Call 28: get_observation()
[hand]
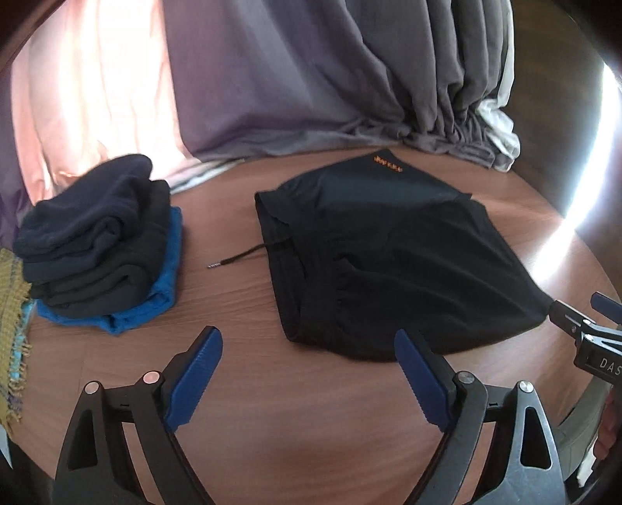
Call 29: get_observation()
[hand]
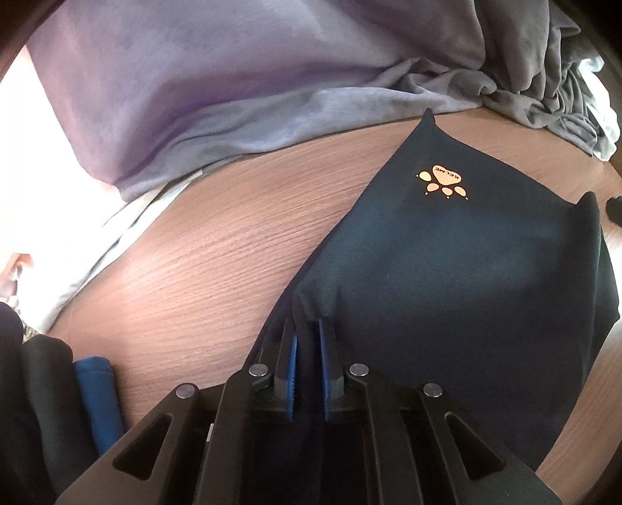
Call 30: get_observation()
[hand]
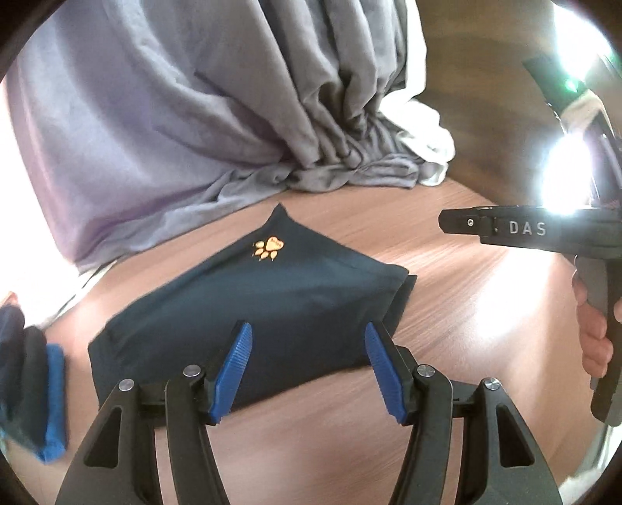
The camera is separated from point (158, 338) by 223 mm.
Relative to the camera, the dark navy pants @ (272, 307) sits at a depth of 250 mm.
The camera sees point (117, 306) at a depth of 293 mm.
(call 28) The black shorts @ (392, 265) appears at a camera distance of 222 mm.
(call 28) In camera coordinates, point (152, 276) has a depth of 212 mm.
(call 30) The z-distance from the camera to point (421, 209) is 346 mm.
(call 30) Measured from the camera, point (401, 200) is 370 mm away.
